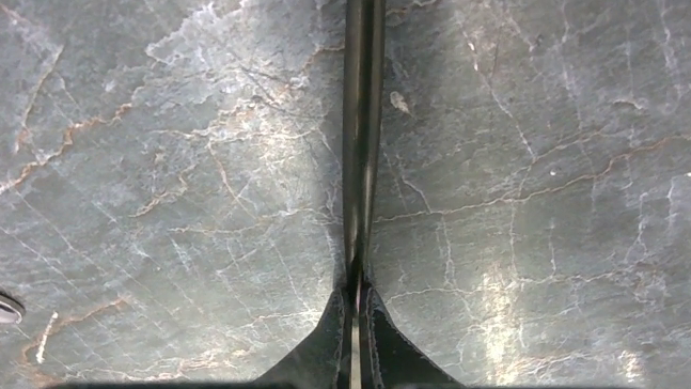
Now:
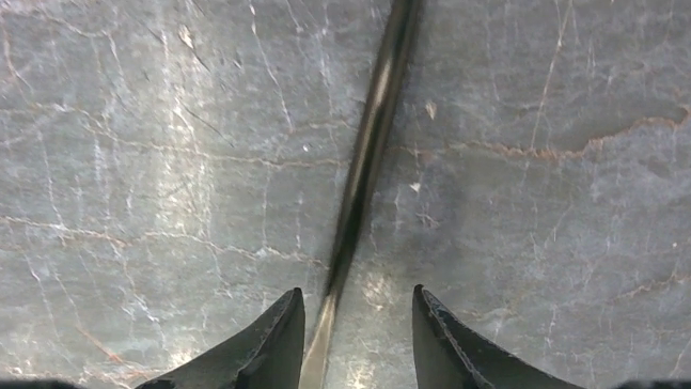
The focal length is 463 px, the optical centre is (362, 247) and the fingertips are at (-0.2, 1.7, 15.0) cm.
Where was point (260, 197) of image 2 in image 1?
[505, 234]
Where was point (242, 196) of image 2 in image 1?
[486, 239]
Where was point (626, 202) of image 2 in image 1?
out of view
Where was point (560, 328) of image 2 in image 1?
out of view
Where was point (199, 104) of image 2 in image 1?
[425, 165]
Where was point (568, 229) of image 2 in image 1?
out of view
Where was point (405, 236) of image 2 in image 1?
[681, 227]
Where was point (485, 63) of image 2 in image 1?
out of view
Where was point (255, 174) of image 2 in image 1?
[498, 215]
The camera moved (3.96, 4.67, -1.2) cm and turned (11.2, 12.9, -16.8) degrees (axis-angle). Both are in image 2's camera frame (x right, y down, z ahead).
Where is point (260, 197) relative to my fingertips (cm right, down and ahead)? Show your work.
Match in image 1: (505, 234)
Lens distortion: small
Without the rotation = (505, 234) rotated by (-11.2, -12.9, 16.8) degrees = (384, 349)
Parallax in y = 349 - 197 = 152 px
Pixels from centre = 349 - 247 = 102 px
Depth = (focal length × move down - pixels from centre × move ahead) / parallax = (463 × 4.67 - 102 × (-1.2)) / 152 = (2162.21 - (-122.4)) / 152 = 2284.61 / 152 = 15.0 cm
Right of the camera = (x - centre x) × depth / focal length = (260 - 362) × 15.0 / 463 = -3.3 cm
Down from the camera = (y - centre y) × depth / focal length = (197 - 247) × 15.0 / 463 = -1.6 cm
From the fingertips = (right, down, depth) - fingertips = (-3.3, -1.6, 15.0) - (-0.2, 1.7, 15.0) = (-3.1, -3.3, 0.0) cm
Between the fingers? no
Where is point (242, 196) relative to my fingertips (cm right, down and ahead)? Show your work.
Match in image 1: (486, 239)
Lens distortion: small
Without the rotation = (486, 239) rotated by (-11.2, -12.9, 16.8) degrees = (365, 349)
Parallax in y = 349 - 196 = 153 px
Pixels from centre = 349 - 247 = 102 px
Depth = (focal length × move down - pixels from centre × move ahead) / parallax = (463 × 4.67 - 102 × (-1.2)) / 153 = (2162.21 - (-122.4)) / 153 = 2284.61 / 153 = 14.9 cm
Right of the camera = (x - centre x) × depth / focal length = (242 - 362) × 14.9 / 463 = -3.9 cm
Down from the camera = (y - centre y) × depth / focal length = (196 - 247) × 14.9 / 463 = -1.6 cm
From the fingertips = (right, down, depth) - fingertips = (-3.9, -1.6, 14.9) - (-0.2, 1.7, 15.0) = (-3.7, -3.3, -0.1) cm
Between the fingers? no
